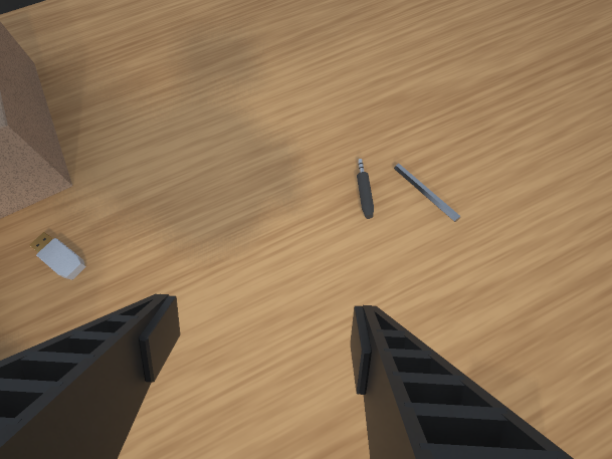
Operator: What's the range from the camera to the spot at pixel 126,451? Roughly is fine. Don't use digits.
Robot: one hundred eighty-four millimetres
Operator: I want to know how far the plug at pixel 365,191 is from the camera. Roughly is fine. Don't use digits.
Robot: two hundred forty-one millimetres
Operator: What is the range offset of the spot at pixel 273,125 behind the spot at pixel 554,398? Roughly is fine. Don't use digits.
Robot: one hundred three millimetres
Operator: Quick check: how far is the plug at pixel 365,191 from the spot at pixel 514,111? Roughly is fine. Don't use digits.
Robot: one hundred thirty-nine millimetres
